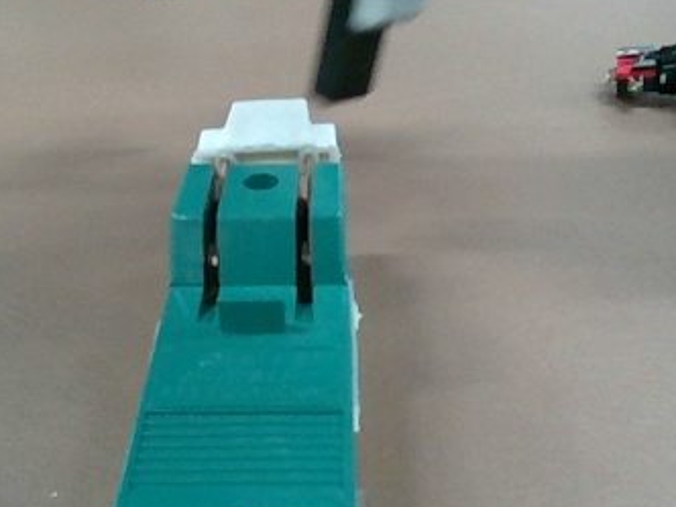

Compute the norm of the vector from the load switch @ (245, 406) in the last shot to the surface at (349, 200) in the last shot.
Around 143 mm.
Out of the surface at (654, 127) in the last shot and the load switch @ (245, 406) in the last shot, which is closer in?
The load switch @ (245, 406) in the last shot, I think.
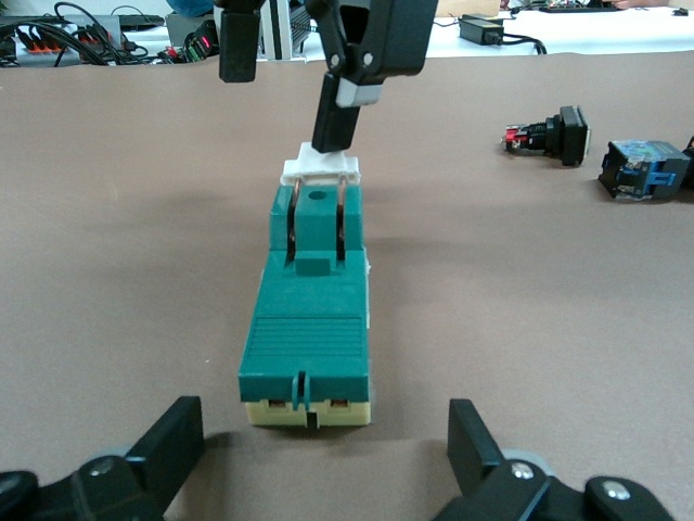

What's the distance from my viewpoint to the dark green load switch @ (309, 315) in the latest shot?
157 mm.
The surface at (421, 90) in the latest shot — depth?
About 507 mm.
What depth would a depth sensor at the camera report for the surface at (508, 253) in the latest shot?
238 mm from the camera.
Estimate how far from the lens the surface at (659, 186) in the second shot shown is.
The camera is 277 mm from the surface at (659, 186) in the second shot shown.
